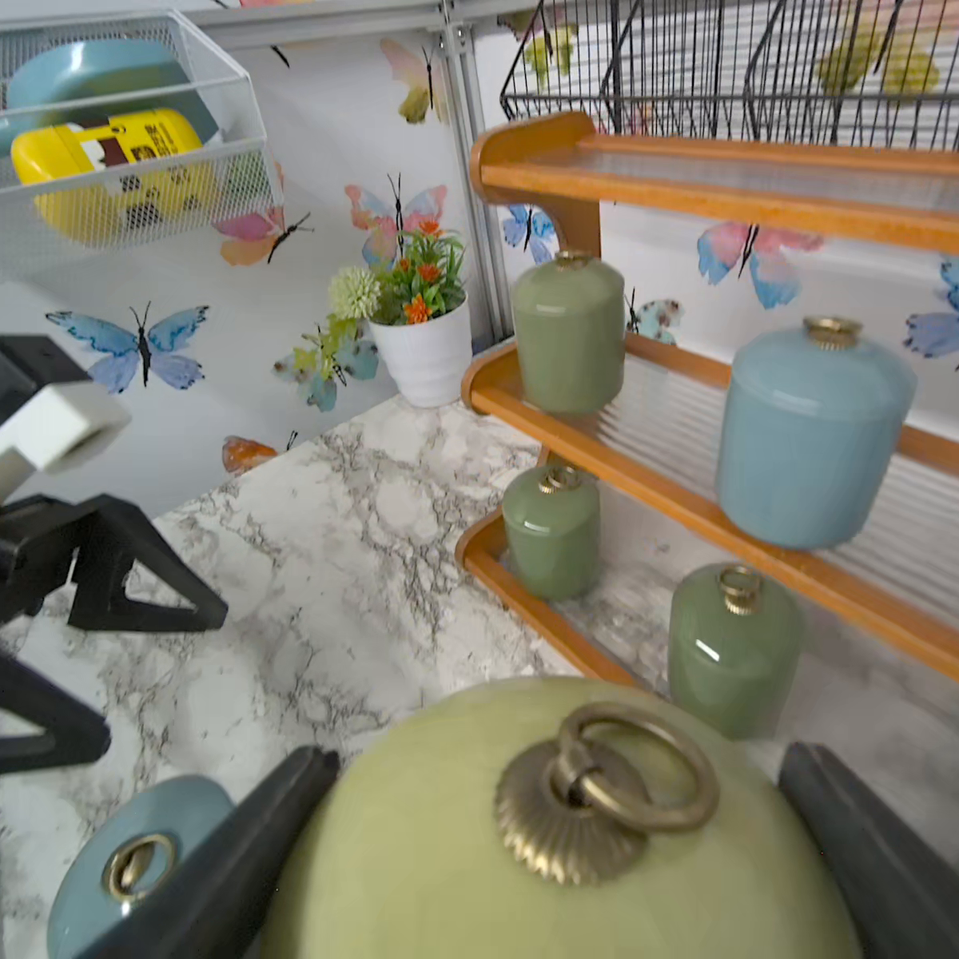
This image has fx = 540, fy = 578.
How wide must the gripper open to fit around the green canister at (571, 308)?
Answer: 69 mm
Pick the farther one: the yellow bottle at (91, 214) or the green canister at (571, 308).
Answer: the yellow bottle
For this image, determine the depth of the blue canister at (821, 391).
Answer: 213 mm
